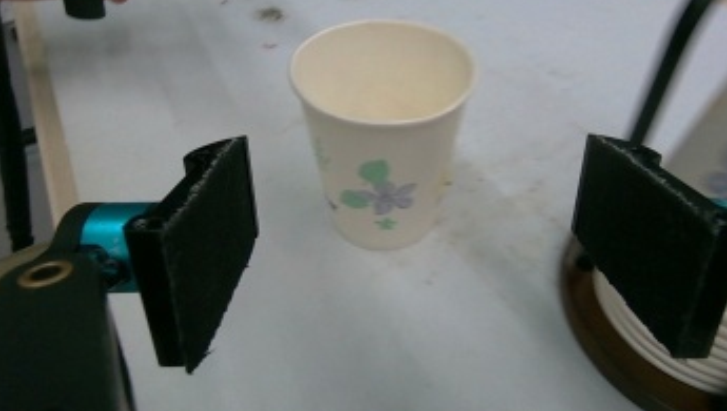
In camera coordinates, point (182,350) has a depth of 7.2 cm.
From the viewpoint of this photo, point (70,228) is 8.2 cm away.
By my estimate, point (312,258) is 21.0 cm from the camera.
